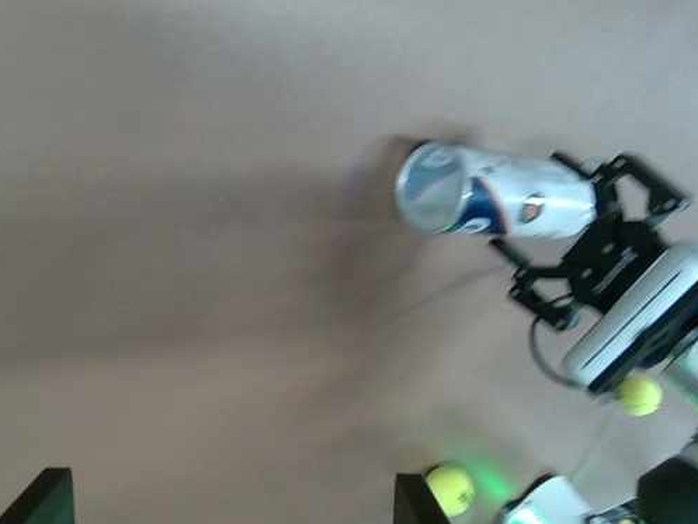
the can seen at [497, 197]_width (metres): 0.072
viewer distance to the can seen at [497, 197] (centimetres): 46.1
